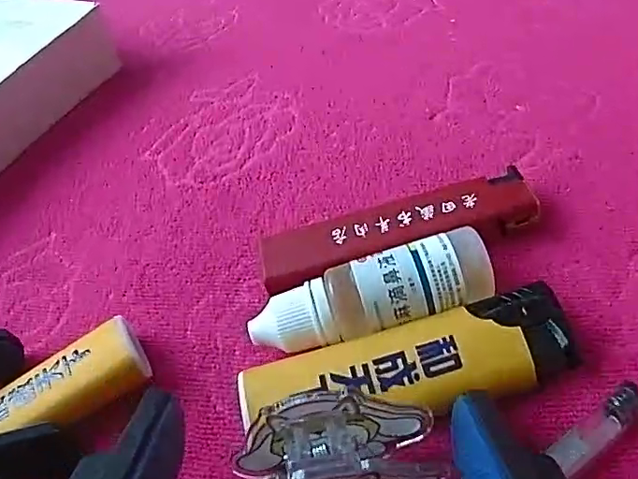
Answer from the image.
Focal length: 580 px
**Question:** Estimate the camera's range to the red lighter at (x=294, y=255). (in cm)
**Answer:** Close to 15.6 cm.

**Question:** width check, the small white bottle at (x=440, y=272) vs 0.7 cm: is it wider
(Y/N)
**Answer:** Y

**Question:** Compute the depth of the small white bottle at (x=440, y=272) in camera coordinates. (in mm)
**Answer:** It's 133 mm away.

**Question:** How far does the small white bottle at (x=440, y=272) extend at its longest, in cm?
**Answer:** Somewhere around 6.2 cm.

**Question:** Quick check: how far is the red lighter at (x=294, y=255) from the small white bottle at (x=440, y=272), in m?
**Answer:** My estimate is 0.042 m.

